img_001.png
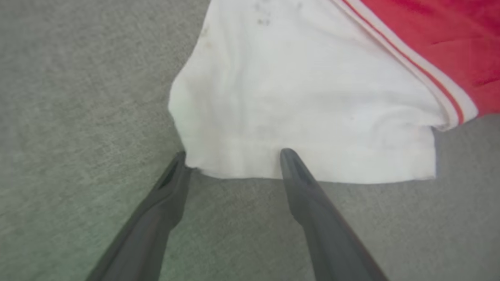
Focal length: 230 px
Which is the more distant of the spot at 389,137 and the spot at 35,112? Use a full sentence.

Comparing the spot at 389,137 with the spot at 35,112, the object at greater depth is the spot at 389,137.

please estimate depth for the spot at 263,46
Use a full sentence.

The spot at 263,46 is at a depth of 10.9 cm.

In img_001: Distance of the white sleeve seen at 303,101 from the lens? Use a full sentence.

Along the camera's viewing axis, the white sleeve seen at 303,101 is 11.2 cm out.

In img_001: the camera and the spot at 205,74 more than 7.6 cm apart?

Yes.

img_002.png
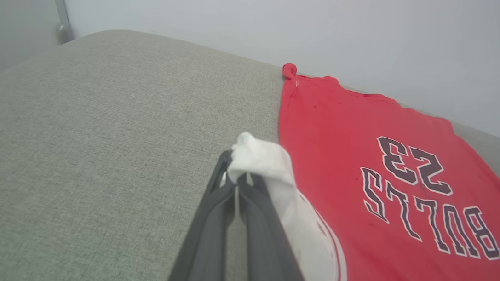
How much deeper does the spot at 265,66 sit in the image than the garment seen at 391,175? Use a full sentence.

Taking the garment seen at 391,175 as the reference, the spot at 265,66 is farther away by 17.9 cm.

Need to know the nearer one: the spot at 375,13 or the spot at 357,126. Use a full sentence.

From the camera's viewpoint, the closer of the spot at 375,13 and the spot at 357,126 is the spot at 357,126.

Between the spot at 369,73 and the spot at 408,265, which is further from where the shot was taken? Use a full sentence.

Comparing the spot at 369,73 and the spot at 408,265, the more distant object is the spot at 369,73.

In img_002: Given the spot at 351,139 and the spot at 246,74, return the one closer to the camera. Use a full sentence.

Out of the spot at 351,139 and the spot at 246,74, closest to the camera is the spot at 351,139.

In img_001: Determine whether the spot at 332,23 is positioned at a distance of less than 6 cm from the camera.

No.

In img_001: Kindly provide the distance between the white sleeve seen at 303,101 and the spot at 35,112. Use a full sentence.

The vector from the white sleeve seen at 303,101 to the spot at 35,112 has a length of 11.8 cm.

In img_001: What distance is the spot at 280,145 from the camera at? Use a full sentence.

Looking through the camera, the spot at 280,145 is about 11.0 cm away.

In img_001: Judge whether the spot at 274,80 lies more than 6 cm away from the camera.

Yes.

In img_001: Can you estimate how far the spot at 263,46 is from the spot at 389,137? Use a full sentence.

A straight line from the spot at 389,137 to the spot at 263,46 would be 8.1 cm long.

